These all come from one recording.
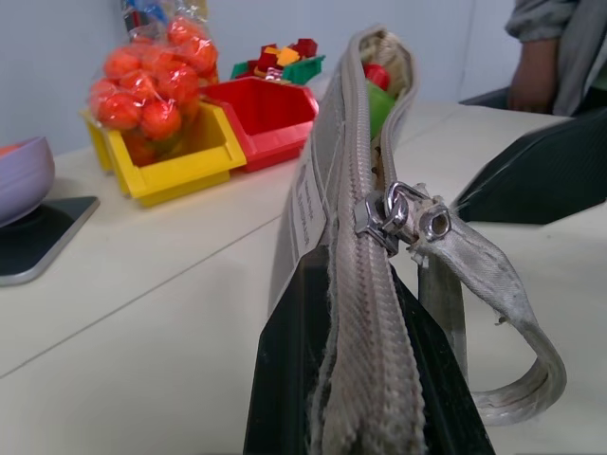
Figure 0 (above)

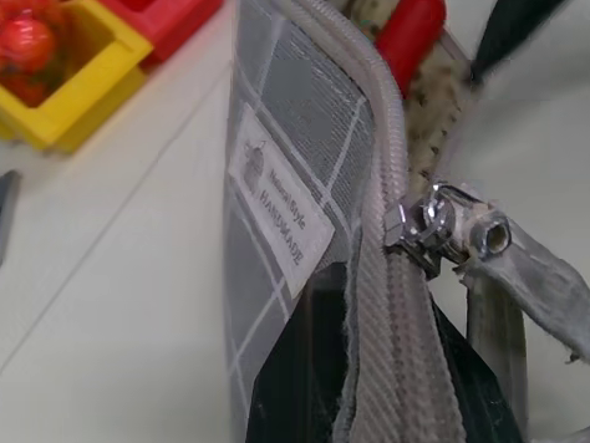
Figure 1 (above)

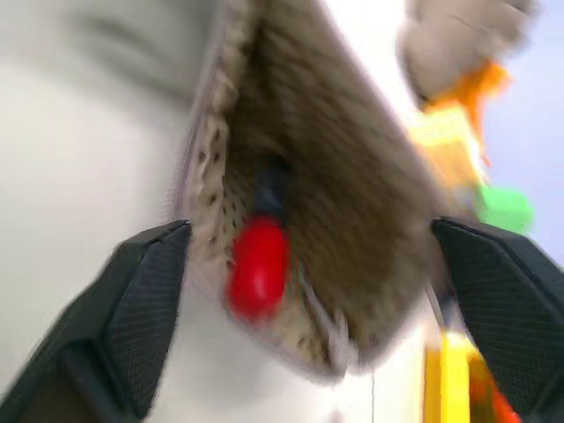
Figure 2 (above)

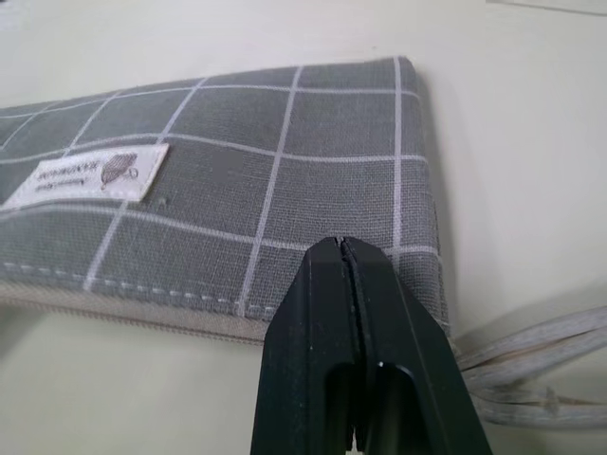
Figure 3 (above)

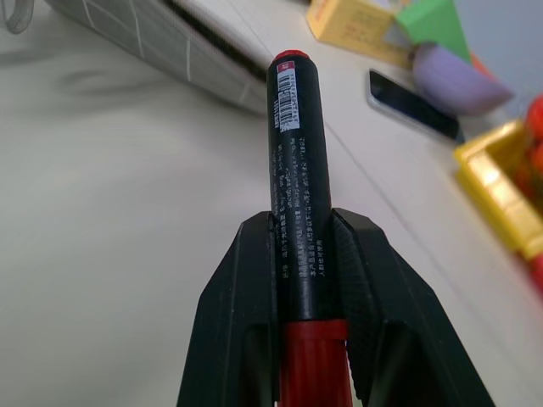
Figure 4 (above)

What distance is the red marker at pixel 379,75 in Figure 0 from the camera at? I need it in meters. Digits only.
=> 0.143
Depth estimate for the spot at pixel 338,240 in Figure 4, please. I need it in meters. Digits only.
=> 0.084
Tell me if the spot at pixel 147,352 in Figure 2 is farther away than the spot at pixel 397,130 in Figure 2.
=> no
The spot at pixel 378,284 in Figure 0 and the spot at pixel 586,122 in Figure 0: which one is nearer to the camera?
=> spot at pixel 378,284 in Figure 0
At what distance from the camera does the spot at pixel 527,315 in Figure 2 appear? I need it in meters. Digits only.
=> 0.064
